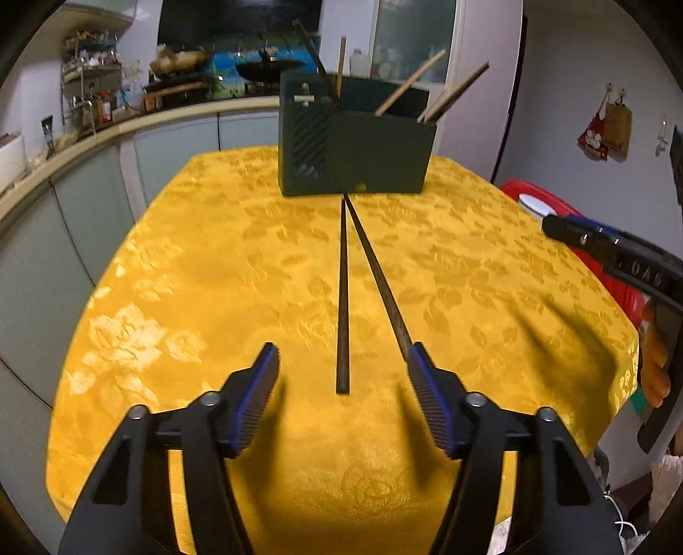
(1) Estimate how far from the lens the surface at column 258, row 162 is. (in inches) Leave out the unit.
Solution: 17.0
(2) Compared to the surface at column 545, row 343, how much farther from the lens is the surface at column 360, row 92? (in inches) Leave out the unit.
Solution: 4.1
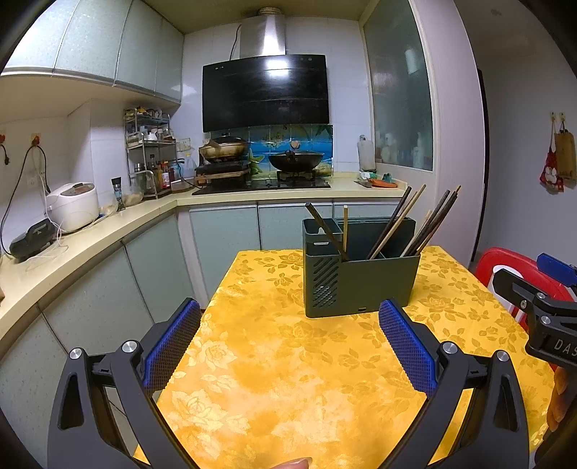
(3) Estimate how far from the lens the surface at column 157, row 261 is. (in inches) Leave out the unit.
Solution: 34.4
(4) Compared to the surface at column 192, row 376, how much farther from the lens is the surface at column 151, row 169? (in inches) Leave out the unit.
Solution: 32.4
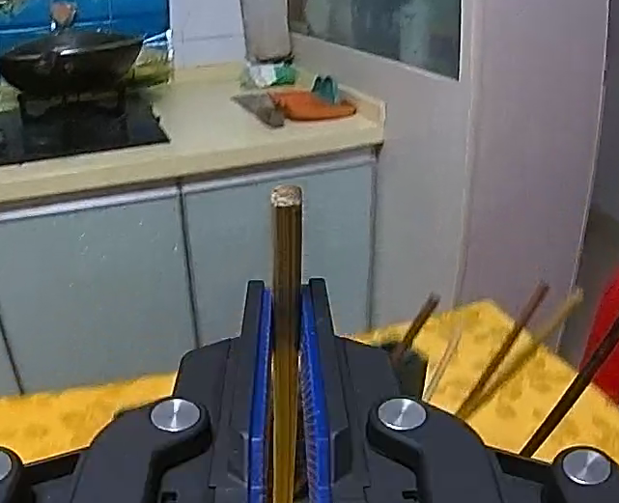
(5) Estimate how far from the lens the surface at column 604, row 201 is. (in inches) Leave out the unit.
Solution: 90.6
